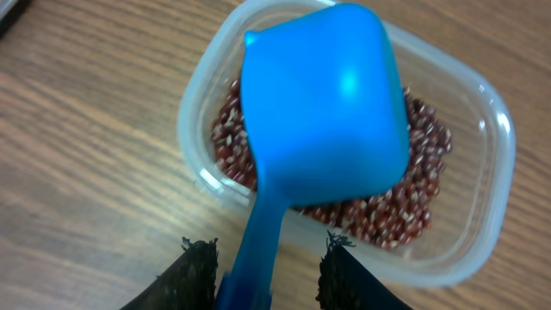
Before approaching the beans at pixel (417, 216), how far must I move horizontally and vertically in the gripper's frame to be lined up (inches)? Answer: right by 3.2, then down by 1.1
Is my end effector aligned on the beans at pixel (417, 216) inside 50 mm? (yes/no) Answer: No
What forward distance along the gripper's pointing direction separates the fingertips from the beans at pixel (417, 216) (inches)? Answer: 2.3
